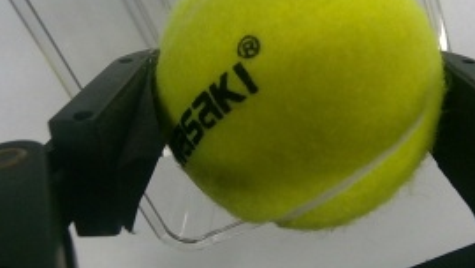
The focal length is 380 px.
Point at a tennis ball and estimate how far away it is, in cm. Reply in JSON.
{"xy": [299, 85], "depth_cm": 7.5}
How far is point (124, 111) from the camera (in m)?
0.083
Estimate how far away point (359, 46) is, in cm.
7.6
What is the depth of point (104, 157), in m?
0.073
